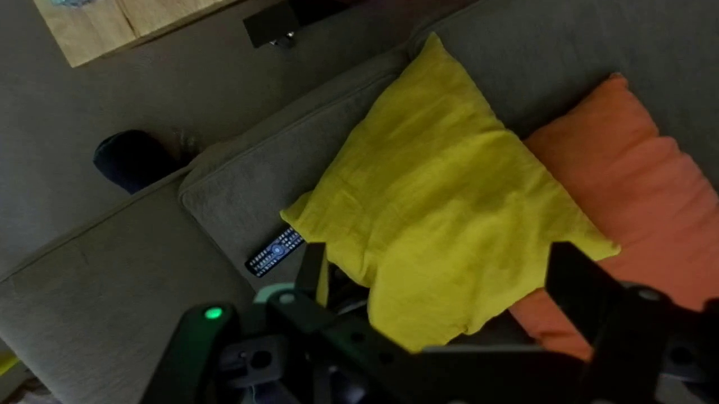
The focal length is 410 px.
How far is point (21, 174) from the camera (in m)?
1.43
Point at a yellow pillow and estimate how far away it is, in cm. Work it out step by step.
Location: (444, 207)
Edges: (357, 125), (512, 304)
Apparent span = √((512 - 357)² + (304 - 125)²) = 237 px
Real span ≈ 37.3 cm
Distance = focal length × real span / apparent span = 410 × 37.3 / 237 = 64.5 cm
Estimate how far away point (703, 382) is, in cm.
11.3
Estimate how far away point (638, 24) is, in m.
0.61
